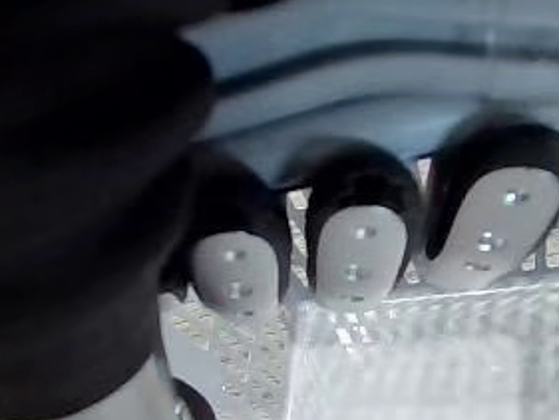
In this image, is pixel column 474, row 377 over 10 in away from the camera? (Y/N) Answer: Y
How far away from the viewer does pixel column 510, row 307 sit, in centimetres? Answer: The camera is 37.8 cm from pixel column 510, row 307.
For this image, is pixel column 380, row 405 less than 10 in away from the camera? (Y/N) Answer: N
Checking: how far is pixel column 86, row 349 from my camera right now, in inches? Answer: The camera is 2.9 in from pixel column 86, row 349.
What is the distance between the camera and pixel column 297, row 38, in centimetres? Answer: I'd say 7.6 cm.
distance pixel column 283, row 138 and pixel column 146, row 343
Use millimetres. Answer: They're about 35 mm apart.
